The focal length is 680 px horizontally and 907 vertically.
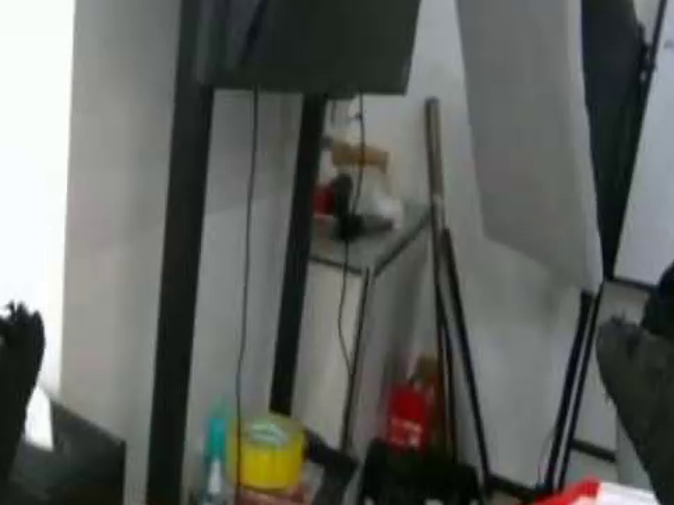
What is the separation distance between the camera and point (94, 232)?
0.880 meters

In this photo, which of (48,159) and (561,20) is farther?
(561,20)

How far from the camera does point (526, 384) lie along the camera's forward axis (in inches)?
119.17

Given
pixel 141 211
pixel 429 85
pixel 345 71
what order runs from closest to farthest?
pixel 141 211, pixel 345 71, pixel 429 85

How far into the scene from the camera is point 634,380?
12.0 cm

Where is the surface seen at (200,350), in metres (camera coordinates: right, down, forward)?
(-0.226, 0.121, 1.084)

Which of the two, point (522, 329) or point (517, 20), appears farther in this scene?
point (522, 329)

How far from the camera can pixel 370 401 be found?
86.95 inches

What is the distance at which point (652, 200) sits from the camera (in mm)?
2501

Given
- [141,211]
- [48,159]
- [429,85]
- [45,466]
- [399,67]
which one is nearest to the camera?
[45,466]

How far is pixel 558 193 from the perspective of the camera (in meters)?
1.702

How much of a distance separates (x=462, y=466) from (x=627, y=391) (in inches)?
97.24

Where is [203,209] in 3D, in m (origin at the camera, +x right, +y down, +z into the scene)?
(-0.189, -0.044, 0.938)

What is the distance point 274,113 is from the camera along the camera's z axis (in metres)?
1.262

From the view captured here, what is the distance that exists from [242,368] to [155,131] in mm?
465

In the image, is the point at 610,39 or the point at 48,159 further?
the point at 610,39

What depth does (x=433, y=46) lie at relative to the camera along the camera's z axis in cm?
296.4

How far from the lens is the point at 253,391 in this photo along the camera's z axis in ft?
4.579

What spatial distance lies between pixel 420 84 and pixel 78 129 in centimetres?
230.0

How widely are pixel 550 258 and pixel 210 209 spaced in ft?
3.489

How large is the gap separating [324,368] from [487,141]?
2.130 ft

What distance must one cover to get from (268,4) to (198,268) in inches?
14.30

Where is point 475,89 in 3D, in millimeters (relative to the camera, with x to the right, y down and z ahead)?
(370, -328, 1927)
